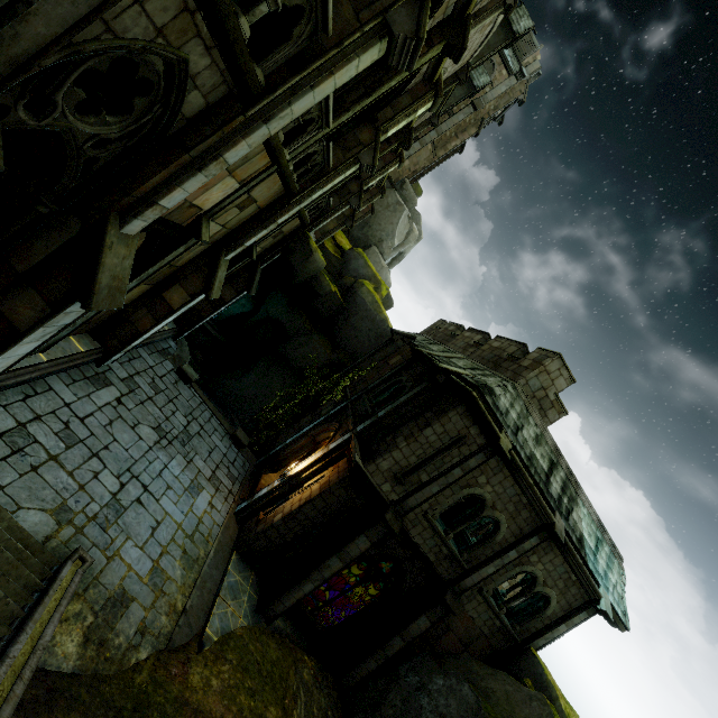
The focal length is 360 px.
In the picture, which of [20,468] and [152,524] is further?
[152,524]

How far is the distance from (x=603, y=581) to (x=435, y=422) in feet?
30.8

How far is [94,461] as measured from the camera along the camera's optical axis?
386 inches

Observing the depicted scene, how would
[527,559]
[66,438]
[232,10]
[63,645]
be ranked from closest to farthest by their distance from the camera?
1. [232,10]
2. [63,645]
3. [66,438]
4. [527,559]

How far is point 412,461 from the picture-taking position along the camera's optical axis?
463 inches

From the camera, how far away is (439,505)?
12.0m

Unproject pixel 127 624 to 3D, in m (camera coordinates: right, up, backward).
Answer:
(-5.19, -5.94, -8.04)

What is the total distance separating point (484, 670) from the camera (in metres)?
12.0

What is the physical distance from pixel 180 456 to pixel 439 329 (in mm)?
17774

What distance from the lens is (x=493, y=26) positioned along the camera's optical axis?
1892cm

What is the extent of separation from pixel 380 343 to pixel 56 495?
18.0m

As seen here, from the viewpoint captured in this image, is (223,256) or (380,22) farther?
(223,256)

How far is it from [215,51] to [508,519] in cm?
1404

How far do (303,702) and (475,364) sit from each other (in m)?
12.9

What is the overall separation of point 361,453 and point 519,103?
3591cm

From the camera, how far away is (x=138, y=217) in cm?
595

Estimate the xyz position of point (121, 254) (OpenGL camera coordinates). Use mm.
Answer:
(-4131, 1826, -6250)

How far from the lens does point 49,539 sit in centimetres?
769

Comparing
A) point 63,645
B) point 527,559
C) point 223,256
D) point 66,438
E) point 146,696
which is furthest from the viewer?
point 527,559

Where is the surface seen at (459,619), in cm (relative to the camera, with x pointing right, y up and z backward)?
(362, -940, -1294)

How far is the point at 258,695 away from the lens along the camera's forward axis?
29.3 ft

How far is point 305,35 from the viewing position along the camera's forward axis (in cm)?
527

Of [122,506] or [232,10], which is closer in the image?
[232,10]
